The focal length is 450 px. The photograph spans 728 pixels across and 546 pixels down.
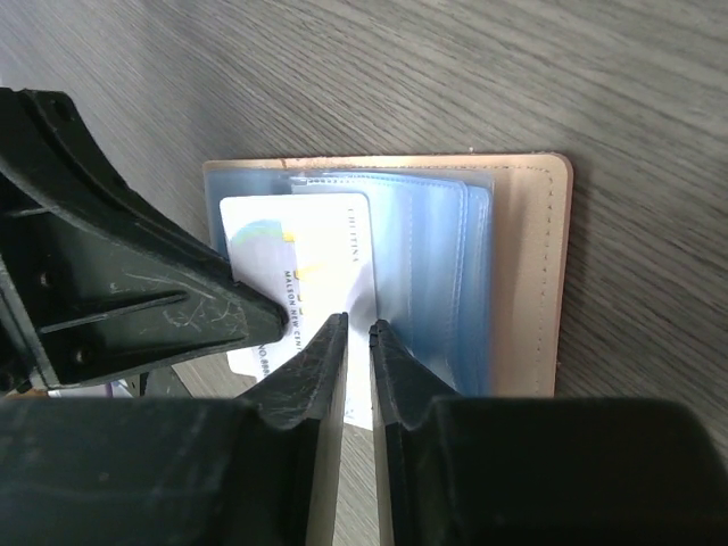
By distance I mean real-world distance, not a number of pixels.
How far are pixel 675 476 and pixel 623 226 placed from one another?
7.8 cm

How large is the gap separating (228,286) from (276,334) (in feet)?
0.081

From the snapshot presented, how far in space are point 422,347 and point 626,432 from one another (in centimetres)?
10.9

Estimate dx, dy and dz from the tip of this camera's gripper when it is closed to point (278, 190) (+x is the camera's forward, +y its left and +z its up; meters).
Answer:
(0.018, 0.030, 0.049)

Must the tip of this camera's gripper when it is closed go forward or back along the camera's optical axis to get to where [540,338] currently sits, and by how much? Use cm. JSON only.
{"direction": "back", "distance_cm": 3.4}

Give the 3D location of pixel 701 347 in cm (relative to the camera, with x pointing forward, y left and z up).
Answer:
(9.2, -7.0, -1.6)

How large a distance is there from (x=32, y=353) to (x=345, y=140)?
12.5 cm

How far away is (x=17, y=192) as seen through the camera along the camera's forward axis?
139 millimetres

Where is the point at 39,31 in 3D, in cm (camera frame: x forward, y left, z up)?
(32.5, 24.0, 17.7)

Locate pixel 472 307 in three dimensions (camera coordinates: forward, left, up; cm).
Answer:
(12.4, -3.0, -1.0)

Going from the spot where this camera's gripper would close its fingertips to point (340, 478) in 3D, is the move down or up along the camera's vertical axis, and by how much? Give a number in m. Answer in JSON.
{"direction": "down", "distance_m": 0.076}

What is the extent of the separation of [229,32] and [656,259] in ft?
0.544

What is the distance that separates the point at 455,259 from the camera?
122mm

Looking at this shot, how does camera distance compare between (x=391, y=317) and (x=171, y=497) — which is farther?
(x=391, y=317)

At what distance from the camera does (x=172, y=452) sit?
0.031m

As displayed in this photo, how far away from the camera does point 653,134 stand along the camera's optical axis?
0.088 m

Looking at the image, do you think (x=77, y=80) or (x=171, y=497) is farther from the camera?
(x=77, y=80)

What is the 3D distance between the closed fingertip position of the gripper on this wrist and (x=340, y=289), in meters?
0.014

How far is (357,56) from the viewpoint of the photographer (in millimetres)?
132

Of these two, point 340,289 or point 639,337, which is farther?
point 340,289

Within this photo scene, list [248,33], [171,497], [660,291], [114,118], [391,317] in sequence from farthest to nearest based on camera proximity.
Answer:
1. [114,118]
2. [248,33]
3. [391,317]
4. [660,291]
5. [171,497]

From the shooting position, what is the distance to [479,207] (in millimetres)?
114

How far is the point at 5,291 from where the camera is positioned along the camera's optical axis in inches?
5.44

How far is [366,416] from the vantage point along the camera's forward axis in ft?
0.553

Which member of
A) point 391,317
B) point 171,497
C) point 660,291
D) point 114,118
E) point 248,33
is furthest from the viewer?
point 114,118

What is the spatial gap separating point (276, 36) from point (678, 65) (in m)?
0.122

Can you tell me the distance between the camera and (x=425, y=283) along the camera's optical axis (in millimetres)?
131
